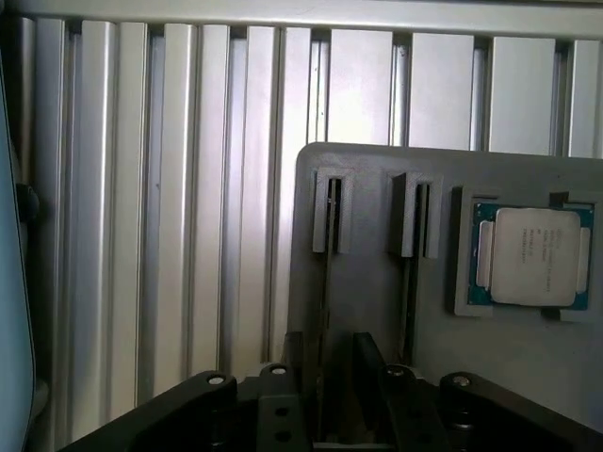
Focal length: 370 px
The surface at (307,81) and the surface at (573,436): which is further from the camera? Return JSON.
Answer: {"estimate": "surface at (307,81)"}
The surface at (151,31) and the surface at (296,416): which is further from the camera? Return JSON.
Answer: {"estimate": "surface at (151,31)"}
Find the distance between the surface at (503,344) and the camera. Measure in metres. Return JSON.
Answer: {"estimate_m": 0.174}
